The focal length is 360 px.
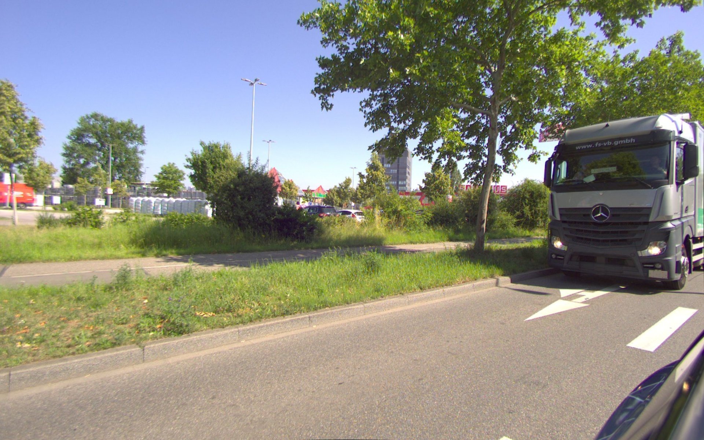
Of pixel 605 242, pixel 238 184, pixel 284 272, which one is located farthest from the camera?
pixel 238 184

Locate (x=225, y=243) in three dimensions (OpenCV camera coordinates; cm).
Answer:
(-436, 96, 1303)

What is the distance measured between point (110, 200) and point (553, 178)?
88512mm

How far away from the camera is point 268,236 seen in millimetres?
14765

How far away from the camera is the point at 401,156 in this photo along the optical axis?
13843 millimetres

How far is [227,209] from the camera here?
47.7 feet

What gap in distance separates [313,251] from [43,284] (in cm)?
812

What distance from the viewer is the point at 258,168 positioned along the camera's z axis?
1574 cm

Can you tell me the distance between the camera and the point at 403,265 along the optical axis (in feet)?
25.9

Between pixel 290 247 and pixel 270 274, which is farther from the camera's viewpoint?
pixel 290 247

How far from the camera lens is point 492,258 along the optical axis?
9.07 meters

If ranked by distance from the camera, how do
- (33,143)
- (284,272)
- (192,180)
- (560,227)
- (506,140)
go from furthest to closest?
(192,180), (33,143), (506,140), (560,227), (284,272)

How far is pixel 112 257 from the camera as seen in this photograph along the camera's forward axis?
10236 millimetres

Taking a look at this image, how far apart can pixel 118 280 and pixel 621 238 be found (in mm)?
10097

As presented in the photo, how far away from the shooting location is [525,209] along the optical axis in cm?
2759

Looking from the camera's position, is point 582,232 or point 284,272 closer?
point 284,272

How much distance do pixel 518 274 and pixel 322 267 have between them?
4636 mm

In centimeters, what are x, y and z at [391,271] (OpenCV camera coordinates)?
(94, 115, 776)

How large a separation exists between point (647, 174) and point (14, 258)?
1468 centimetres

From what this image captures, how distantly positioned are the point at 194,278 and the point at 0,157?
13.4 m

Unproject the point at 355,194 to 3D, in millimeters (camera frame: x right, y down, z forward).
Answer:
(1250, -3232, 57058)

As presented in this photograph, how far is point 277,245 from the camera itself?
13.8 meters

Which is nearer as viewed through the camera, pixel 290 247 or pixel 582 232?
pixel 582 232
